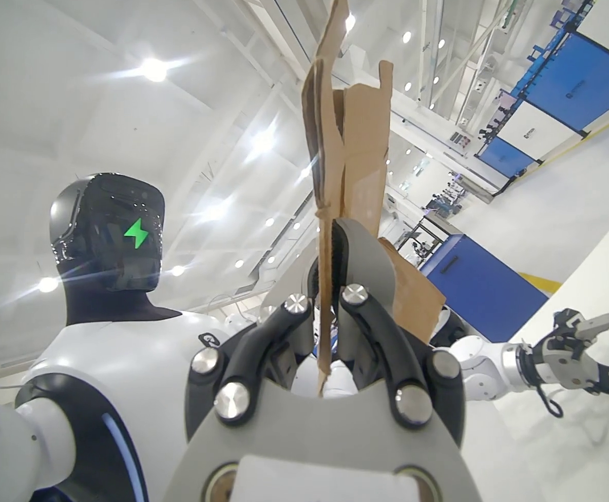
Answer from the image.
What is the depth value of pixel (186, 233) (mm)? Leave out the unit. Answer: 5101
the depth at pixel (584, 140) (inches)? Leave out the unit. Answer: 124.0
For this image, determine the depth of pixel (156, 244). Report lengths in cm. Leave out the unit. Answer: 48.7
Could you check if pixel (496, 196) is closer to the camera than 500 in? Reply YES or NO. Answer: YES
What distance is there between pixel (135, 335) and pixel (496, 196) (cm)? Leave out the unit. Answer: 697.2
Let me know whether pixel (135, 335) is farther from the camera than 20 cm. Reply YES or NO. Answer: YES
